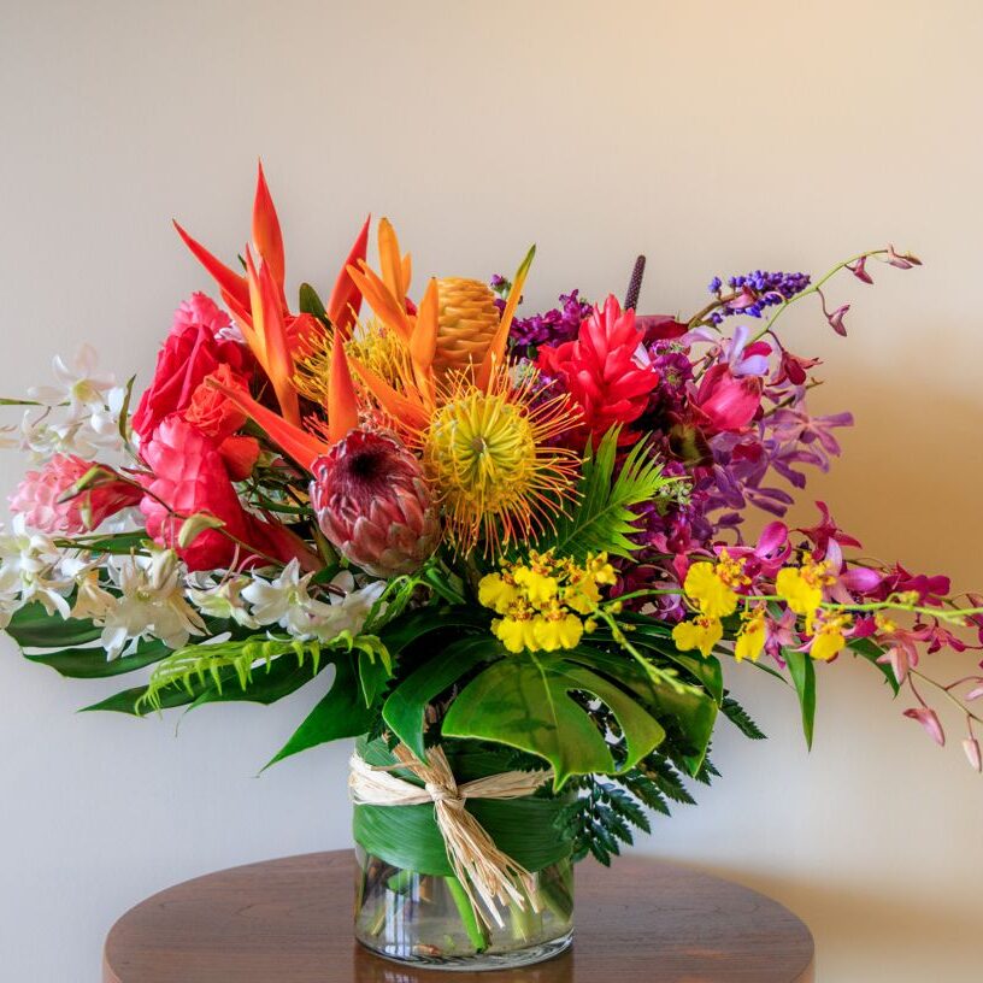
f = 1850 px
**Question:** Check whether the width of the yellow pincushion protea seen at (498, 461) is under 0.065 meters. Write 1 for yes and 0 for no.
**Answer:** 0

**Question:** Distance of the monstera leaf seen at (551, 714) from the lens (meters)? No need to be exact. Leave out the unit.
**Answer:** 1.14

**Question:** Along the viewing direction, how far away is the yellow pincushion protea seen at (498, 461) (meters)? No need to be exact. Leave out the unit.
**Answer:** 1.15

